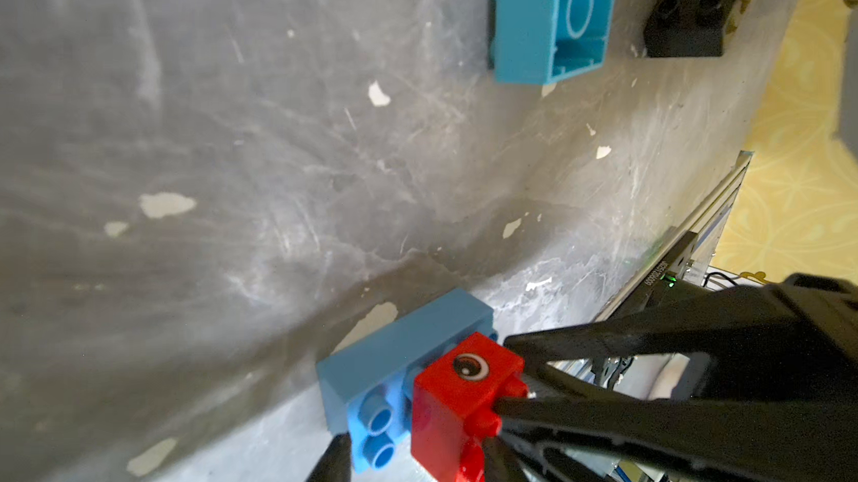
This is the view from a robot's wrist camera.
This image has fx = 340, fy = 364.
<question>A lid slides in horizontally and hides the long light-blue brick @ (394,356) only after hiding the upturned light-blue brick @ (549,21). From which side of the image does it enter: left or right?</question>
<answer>right</answer>
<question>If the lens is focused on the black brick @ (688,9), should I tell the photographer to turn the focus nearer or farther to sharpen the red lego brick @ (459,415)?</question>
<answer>nearer</answer>
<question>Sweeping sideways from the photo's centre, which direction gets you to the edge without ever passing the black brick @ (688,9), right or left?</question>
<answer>left</answer>
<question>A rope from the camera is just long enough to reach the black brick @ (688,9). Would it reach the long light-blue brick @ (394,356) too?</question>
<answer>yes</answer>
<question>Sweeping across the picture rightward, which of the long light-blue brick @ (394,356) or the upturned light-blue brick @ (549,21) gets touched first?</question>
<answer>the long light-blue brick</answer>
